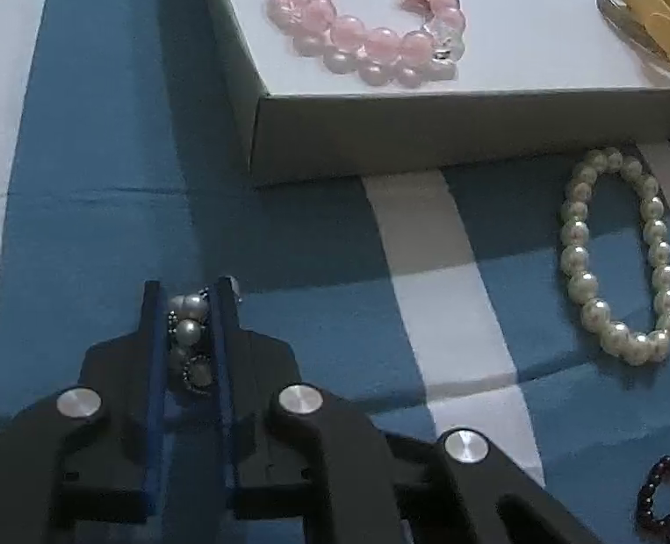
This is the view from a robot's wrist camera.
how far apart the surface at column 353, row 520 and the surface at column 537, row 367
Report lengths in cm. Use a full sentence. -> The vector from the surface at column 353, row 520 to the surface at column 537, row 367 has a length of 9.9 centimeters.
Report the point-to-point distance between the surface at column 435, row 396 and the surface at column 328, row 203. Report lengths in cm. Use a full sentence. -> The estimated distance from the surface at column 328, row 203 to the surface at column 435, row 396 is 6.2 centimeters.
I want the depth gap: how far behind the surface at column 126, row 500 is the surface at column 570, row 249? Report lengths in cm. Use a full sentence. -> Behind the surface at column 126, row 500, at a greater camera distance, sits the surface at column 570, row 249, by 9.4 centimeters.
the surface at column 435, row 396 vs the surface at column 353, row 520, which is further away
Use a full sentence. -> Of the surface at column 435, row 396 and the surface at column 353, row 520, the one with the larger depth is the surface at column 435, row 396.
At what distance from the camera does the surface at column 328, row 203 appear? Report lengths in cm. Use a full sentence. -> The picture puts the surface at column 328, row 203 at a depth of 15.4 centimeters.
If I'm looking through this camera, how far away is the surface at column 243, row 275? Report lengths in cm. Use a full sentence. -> The depth at the surface at column 243, row 275 is 13.8 centimeters.
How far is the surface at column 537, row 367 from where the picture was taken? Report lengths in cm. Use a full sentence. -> Relative to the camera, the surface at column 537, row 367 sits at a depth of 14.3 centimeters.
